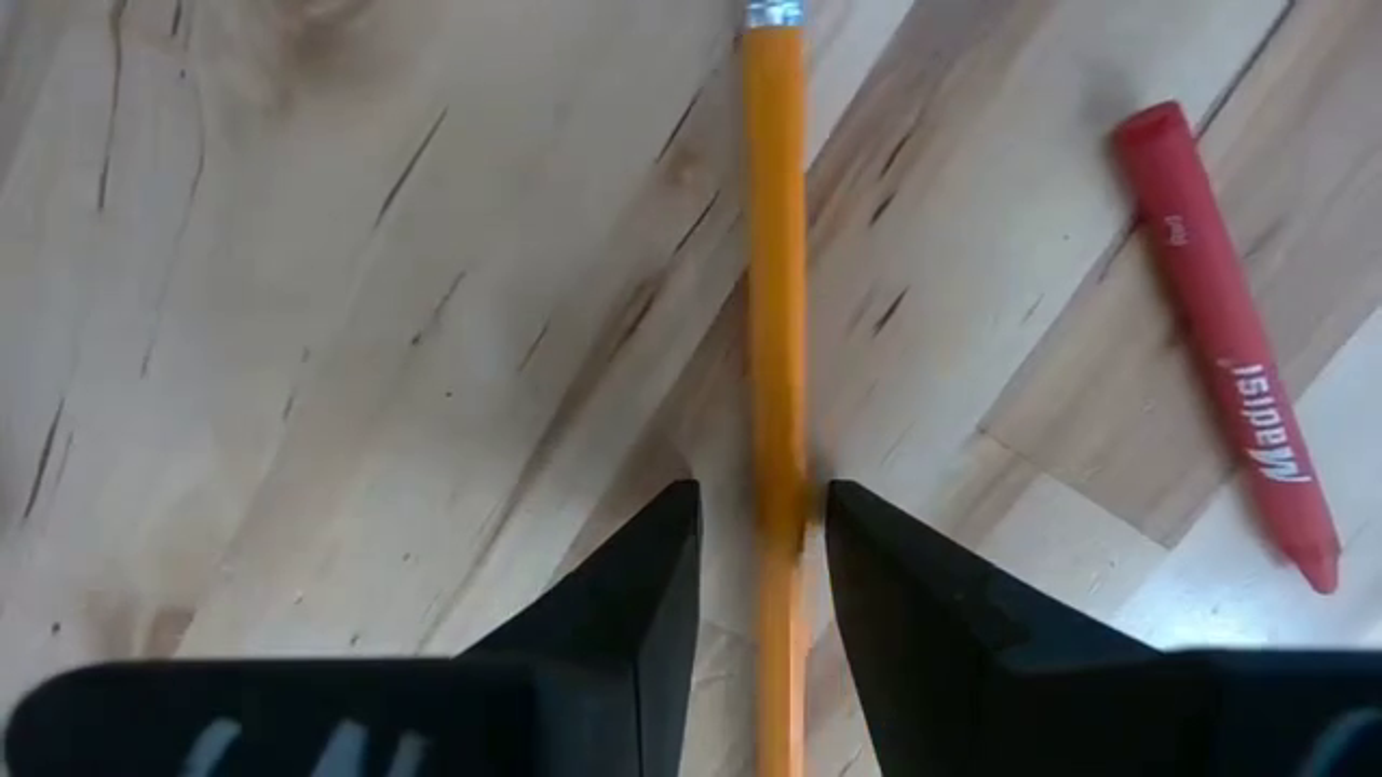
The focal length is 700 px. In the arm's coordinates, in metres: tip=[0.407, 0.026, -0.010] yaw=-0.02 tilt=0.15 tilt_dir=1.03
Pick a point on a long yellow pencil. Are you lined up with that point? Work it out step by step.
Long yellow pencil: pixel (774, 35)
Where the gripper would land: (773, 510)
Offset right in the image ≈ -0.002 m
Offset up in the image ≈ 0.067 m
Image right, in the arm's axes = (cos(yaw), sin(yaw)) = (cos(-0.02), sin(-0.02)) = (1.000, -0.020)
Image up, in the arm's axes = (-sin(yaw), cos(yaw)) = (0.020, 1.000)
Move = offset right × image right + offset up × image up = -0.002 × (1.000, -0.020) + 0.067 × (0.020, 1.000) = (-0.001, 0.067) m
Target = tip + move = (0.407, 0.026) + (-0.001, 0.067) = (0.406, 0.093) m
Distance to move = √((-0.001)² + 0.067²) = 0.067 m
Lined up (within 0.02 m)? 0.067 ≥ 0.02, so no
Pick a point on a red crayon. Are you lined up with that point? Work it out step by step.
Red crayon: pixel (1154, 141)
Where the gripper would land: (773, 510)
Offset right in the image ≈ 0.051 m
Offset up in the image ≈ 0.055 m
Image right, in the arm's axes = (cos(yaw), sin(yaw)) = (cos(-0.02), sin(-0.02)) = (1.000, -0.020)
Image up, in the arm's axes = (-sin(yaw), cos(yaw)) = (0.020, 1.000)
Move = offset right × image right + offset up × image up = 0.051 × (1.000, -0.020) + 0.055 × (0.020, 1.000) = (0.052, 0.054) m
Target = tip + move = (0.407, 0.026) + (0.052, 0.054) = (0.459, 0.080) m
Distance to move = √(0.052² + 0.054²) = 0.075 m
Lined up (within 0.02 m)? 0.075 ≥ 0.02, so no
